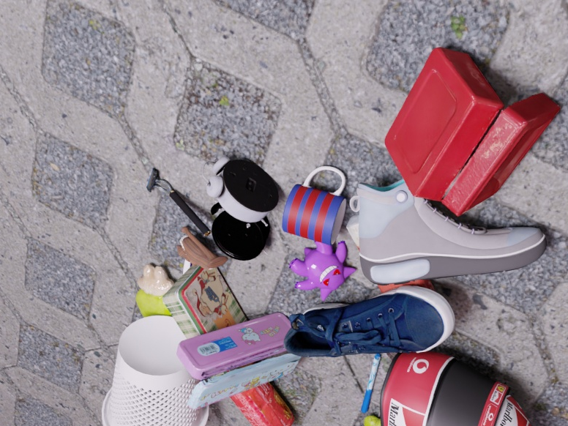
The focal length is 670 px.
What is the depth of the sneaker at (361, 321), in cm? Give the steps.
Opposite edges: (290, 324), (454, 315)
True span across the line of sight ~ 24.8 cm
Apparent span = sqrt((454 - 290)**2 + (324 - 315)**2) = 164 px
Depth = focal length * true span / apparent span = 670 * 24.8 / 164 = 101.3 cm
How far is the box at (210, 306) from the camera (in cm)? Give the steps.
Opposite edges: (189, 267), (224, 328)
True span across the line of sight ~ 12.0 cm
Apparent span = sqrt((224 - 189)**2 + (328 - 267)**2) = 70 px
Depth = focal length * true span / apparent span = 670 * 12.0 / 70 = 114.9 cm
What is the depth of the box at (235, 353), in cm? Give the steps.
Opposite edges: (177, 357), (291, 323)
True span across the line of sight ~ 19.6 cm
Apparent span = sqrt((291 - 177)**2 + (357 - 323)**2) = 119 px
Depth = focal length * true span / apparent span = 670 * 19.6 / 119 = 110.4 cm
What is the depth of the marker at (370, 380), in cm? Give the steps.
Opposite edges: (378, 353), (363, 413)
True span across the line of sight ~ 10.9 cm
Apparent span = sqrt((378 - 363)**2 + (413 - 353)**2) = 62 px
Depth = focal length * true span / apparent span = 670 * 10.9 / 62 = 117.8 cm
